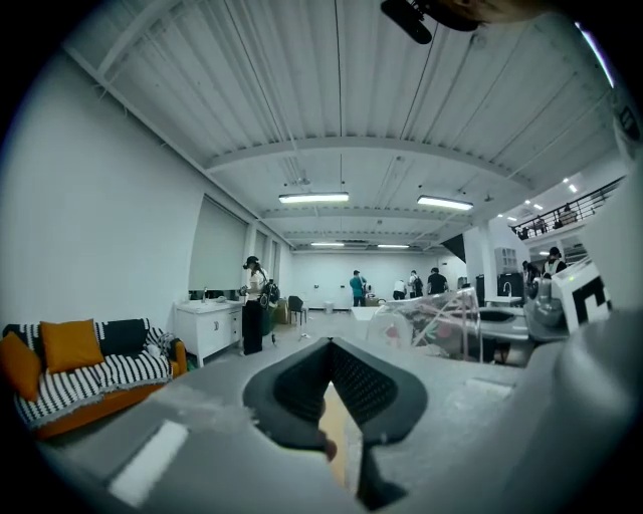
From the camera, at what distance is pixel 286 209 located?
3377 millimetres

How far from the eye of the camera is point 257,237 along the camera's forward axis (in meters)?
3.898

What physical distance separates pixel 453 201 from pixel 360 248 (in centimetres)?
325.0

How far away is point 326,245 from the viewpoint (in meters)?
5.132

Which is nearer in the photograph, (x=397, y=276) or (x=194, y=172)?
(x=194, y=172)

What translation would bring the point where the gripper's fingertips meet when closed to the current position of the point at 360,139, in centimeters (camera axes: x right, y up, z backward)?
(38.6, 142.7, -133.8)

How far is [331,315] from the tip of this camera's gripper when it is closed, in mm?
5074

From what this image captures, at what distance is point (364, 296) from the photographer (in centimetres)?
476.9

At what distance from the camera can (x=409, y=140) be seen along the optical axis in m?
1.405

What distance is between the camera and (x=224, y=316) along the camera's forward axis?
1.849 m

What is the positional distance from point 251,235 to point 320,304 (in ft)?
10.019

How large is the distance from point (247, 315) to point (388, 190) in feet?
10.029

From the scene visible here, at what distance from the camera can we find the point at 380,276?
484.1cm

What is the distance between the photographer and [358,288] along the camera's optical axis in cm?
478.8

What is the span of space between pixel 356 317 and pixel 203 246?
9.256 ft

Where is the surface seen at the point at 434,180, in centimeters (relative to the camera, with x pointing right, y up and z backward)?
(180.0, 130.9, -203.2)

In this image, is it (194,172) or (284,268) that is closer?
(194,172)

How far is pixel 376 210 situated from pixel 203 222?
3.353 meters

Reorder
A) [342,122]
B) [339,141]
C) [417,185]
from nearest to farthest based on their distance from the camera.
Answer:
1. [342,122]
2. [339,141]
3. [417,185]

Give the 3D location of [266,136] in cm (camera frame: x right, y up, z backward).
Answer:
(-70.3, 147.4, -145.6)

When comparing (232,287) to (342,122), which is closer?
(342,122)

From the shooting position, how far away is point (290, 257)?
5.277 metres

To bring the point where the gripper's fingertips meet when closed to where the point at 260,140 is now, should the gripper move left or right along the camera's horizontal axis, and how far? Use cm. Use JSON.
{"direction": "left", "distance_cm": 80.4}

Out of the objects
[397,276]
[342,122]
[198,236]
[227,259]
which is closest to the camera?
[342,122]

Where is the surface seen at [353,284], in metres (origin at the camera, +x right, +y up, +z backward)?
(0.894, -0.833, -4.845)

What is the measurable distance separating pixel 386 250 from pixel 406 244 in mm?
695

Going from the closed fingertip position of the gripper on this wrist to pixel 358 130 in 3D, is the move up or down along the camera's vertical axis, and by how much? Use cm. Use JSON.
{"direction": "up", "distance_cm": 150.7}
